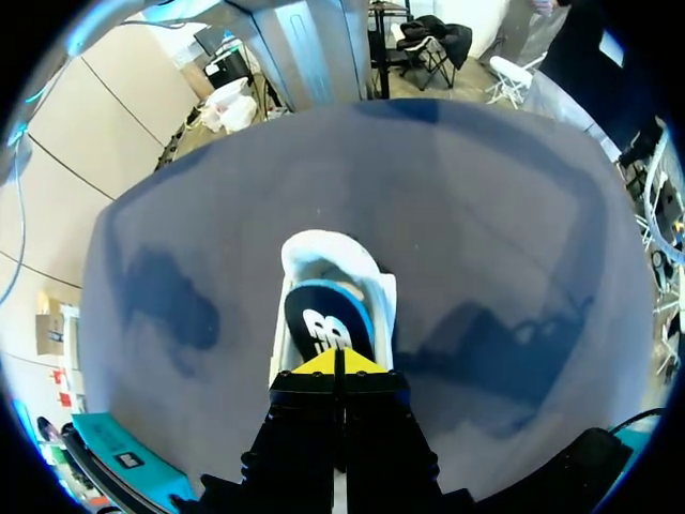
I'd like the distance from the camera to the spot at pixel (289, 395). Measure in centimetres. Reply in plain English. The spot at pixel (289, 395) lies at roughly 7.1 cm from the camera.
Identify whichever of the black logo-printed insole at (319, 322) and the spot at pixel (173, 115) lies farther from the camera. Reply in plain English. In terms of distance to the camera, between the black logo-printed insole at (319, 322) and the spot at pixel (173, 115) the larger belongs to the spot at pixel (173, 115).
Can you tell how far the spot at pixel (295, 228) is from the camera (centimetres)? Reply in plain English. Along the camera's viewing axis, the spot at pixel (295, 228) is 26.4 cm out.
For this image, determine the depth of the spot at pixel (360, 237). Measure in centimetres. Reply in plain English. The spot at pixel (360, 237) is at a depth of 24.6 cm.
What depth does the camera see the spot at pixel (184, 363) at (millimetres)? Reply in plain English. Looking through the camera, the spot at pixel (184, 363) is about 239 mm away.
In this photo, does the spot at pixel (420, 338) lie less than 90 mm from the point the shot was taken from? no
